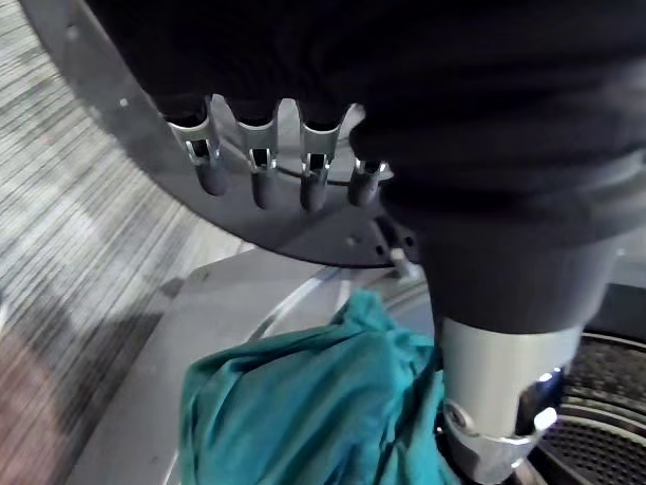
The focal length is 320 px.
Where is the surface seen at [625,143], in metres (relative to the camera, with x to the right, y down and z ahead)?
(0.047, -0.015, 0.048)

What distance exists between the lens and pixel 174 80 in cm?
8.4

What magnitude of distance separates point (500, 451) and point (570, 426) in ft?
1.972

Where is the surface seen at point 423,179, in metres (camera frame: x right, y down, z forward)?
(0.020, -0.013, 0.063)

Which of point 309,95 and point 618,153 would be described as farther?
point 309,95

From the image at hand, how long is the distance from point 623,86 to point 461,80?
2.2 cm

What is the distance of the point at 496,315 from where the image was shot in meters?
0.061

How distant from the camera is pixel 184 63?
0.078m

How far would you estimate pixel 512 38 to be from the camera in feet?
0.155

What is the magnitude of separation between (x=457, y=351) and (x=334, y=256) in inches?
7.30

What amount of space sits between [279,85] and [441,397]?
19.2 centimetres

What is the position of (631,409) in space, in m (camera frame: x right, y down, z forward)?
(0.470, 0.254, 0.455)

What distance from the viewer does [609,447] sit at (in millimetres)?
466

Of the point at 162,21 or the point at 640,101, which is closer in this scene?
the point at 640,101

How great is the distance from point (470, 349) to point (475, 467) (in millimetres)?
57

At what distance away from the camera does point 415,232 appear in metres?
0.064

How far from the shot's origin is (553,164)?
0.049 meters

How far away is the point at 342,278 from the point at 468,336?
0.196 m

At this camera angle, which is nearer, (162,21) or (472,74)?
(472,74)

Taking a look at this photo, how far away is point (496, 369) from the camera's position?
70mm

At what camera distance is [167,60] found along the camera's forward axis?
0.078 m
